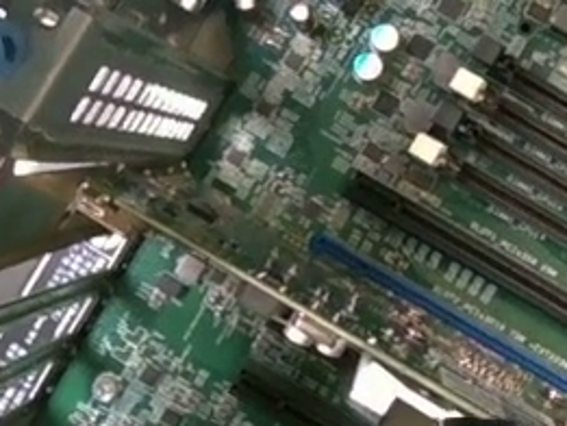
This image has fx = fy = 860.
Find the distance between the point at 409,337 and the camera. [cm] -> Roughly 18.8 cm from the viewpoint.
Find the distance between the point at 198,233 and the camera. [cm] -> Roughly 18.0 cm from the viewpoint.
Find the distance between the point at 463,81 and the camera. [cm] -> Roughly 21.8 cm from the viewpoint.
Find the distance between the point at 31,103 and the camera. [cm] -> Roughly 14.0 cm from the viewpoint.
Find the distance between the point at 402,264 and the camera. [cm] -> Roughly 24.2 cm from the viewpoint.
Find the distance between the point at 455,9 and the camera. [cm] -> Roughly 23.6 cm from the viewpoint.
